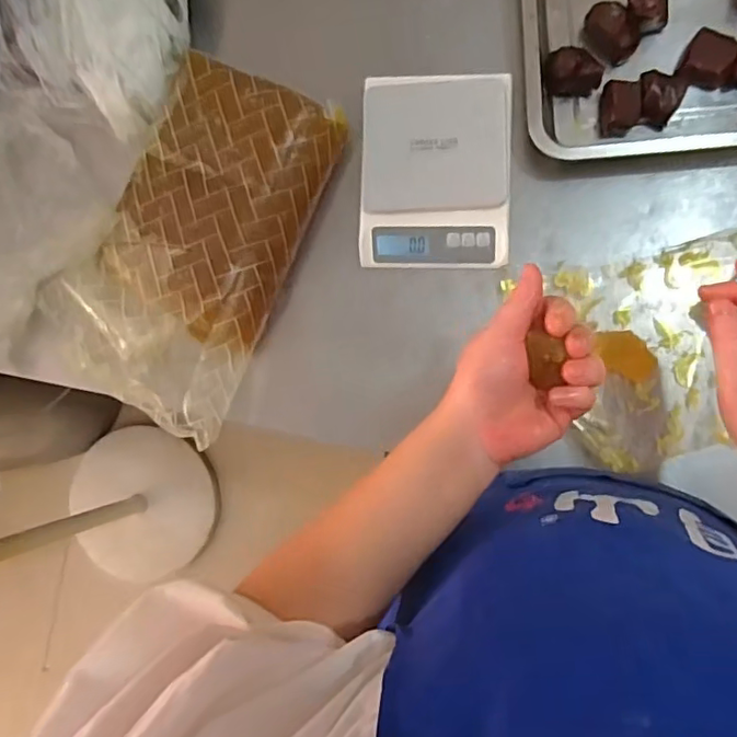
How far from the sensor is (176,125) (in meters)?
0.627

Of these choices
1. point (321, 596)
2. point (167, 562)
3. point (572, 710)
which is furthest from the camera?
point (167, 562)

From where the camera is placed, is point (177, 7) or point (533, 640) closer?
point (533, 640)

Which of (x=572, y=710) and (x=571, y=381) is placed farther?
(x=571, y=381)

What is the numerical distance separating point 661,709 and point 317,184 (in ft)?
1.754

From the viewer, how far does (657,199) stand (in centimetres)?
58.8

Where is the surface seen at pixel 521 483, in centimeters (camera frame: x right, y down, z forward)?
(12.0, 8.8, 47.1)

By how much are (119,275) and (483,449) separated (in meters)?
0.428

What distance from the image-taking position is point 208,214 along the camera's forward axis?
1.993 ft

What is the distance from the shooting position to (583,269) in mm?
584

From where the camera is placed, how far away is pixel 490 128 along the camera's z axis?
58.6 cm

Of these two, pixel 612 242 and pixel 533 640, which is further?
pixel 612 242

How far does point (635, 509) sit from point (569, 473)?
81 mm

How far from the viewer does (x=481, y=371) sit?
1.278ft

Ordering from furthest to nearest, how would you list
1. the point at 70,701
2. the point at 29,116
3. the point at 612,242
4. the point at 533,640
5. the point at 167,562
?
the point at 167,562 → the point at 29,116 → the point at 612,242 → the point at 70,701 → the point at 533,640

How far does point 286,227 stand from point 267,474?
3.310ft

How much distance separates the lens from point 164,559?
5.062 ft

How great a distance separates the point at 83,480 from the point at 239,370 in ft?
3.764

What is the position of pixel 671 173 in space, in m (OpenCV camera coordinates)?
(0.302, -0.193, 0.589)

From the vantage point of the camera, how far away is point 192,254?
0.608 meters

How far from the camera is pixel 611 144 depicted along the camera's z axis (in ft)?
1.956

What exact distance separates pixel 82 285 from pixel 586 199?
496mm

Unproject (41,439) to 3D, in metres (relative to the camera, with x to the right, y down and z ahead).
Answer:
(-0.689, 0.151, 1.395)
